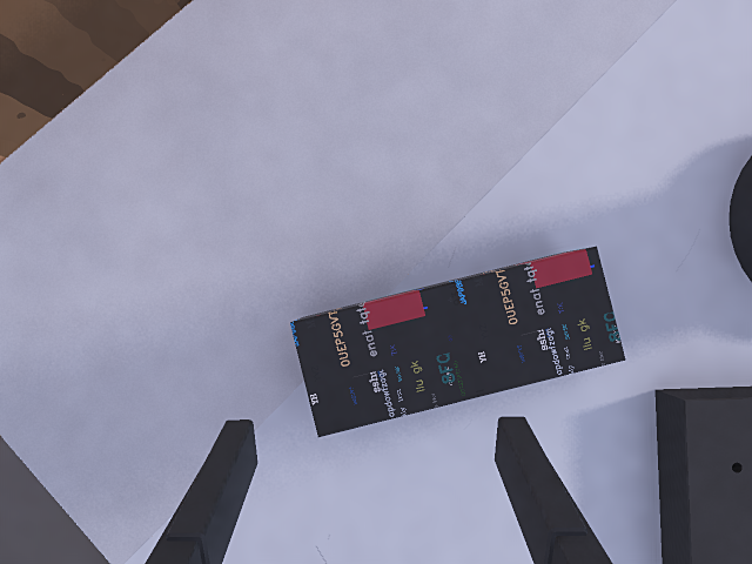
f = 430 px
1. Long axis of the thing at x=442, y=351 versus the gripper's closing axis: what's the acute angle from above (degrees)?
13
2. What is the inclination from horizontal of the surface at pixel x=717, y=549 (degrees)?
0
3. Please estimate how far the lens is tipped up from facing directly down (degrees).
1
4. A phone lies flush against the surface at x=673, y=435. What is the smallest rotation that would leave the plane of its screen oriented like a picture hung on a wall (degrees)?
0
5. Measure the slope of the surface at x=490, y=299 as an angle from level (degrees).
0
